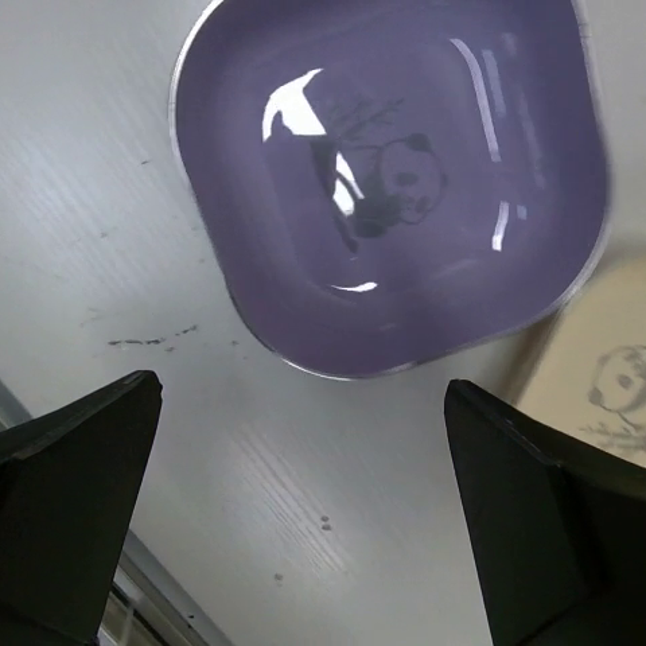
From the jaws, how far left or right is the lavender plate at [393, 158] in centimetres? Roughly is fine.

3 right

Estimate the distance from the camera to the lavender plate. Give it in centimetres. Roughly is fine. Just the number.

21

